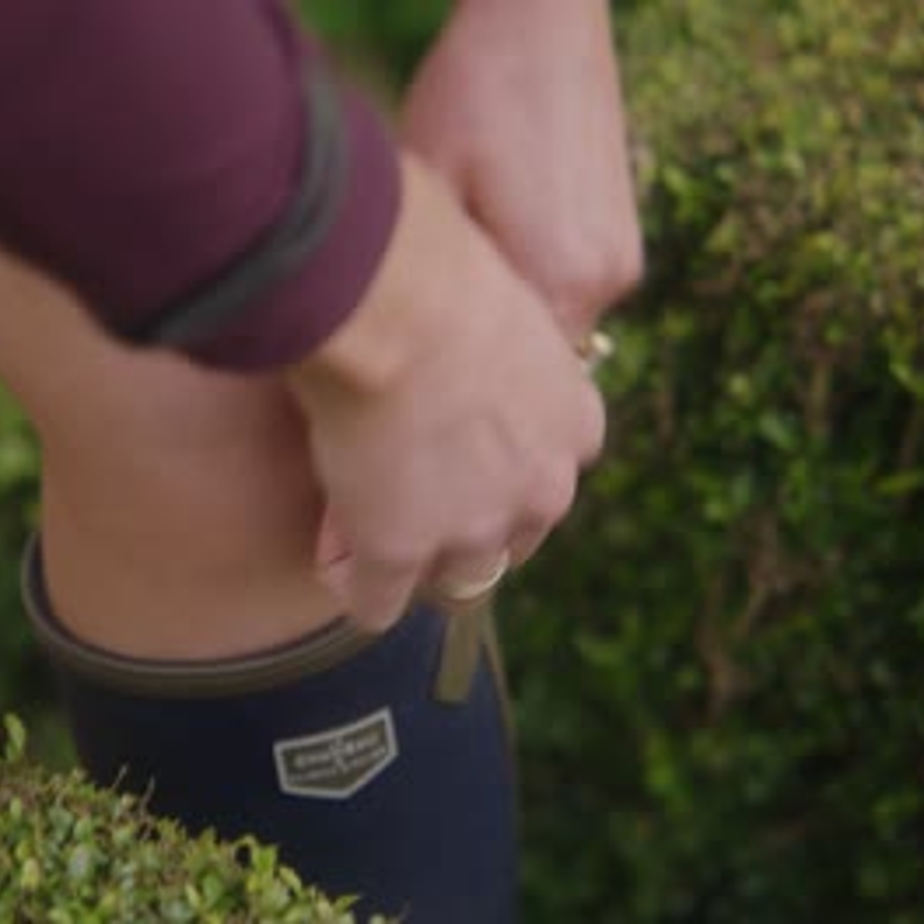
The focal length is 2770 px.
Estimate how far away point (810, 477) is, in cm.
124.6
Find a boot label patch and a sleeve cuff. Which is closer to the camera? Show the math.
Boot label patch: at (337, 757), depth: about 108.6 cm
Sleeve cuff: at (323, 264), depth: about 81.4 cm
Depths: 81.4 < 108.6
Answer: sleeve cuff
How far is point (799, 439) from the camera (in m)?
1.24
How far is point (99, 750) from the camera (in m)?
1.12
